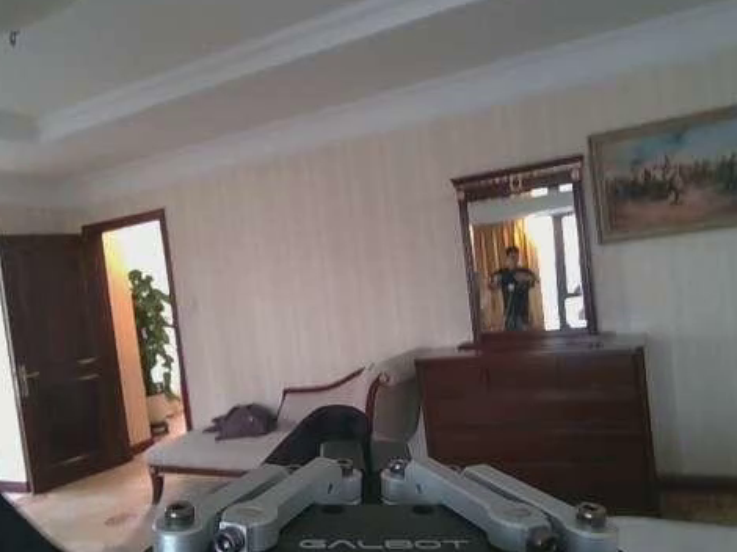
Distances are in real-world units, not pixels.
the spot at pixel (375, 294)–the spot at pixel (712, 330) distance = 188 cm
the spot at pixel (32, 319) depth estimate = 451 cm
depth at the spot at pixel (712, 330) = 320 cm
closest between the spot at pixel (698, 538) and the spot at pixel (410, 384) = the spot at pixel (698, 538)
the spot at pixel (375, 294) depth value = 397 cm
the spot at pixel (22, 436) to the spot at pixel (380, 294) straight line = 288 cm
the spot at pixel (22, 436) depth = 435 cm
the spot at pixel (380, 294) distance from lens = 396 cm
